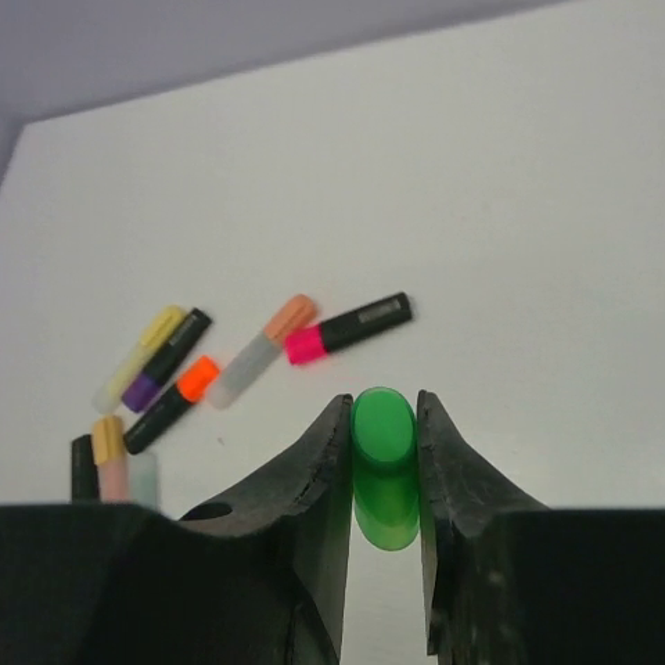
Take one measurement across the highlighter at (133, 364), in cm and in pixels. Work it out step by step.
True size ~ 12.0 cm
Endpoints: (98, 411), (177, 306)
Size in the image = sqrt((177 - 98)**2 + (411 - 306)**2) = 131 px
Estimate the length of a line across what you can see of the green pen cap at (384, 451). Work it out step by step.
True size ~ 4.1 cm
Endpoints: (382, 388), (388, 550)
Size in the image = sqrt((388 - 382)**2 + (550 - 388)**2) = 162 px
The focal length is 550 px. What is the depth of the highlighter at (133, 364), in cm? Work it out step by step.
Distance from the camera = focal length * true size / size in the image = 550 * 12.0 / 131 = 50.4 cm
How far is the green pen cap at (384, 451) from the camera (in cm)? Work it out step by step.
Distance from the camera = focal length * true size / size in the image = 550 * 4.1 / 162 = 13.9 cm
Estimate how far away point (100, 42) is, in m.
0.573
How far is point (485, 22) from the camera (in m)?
0.481
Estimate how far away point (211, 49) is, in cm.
56.8
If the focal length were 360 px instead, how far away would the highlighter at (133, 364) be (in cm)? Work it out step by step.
Distance from the camera = focal length * true size / size in the image = 360 * 12.0 / 131 = 33.0 cm
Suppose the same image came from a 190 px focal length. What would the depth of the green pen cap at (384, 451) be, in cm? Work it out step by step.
Distance from the camera = focal length * true size / size in the image = 190 * 4.1 / 162 = 4.8 cm
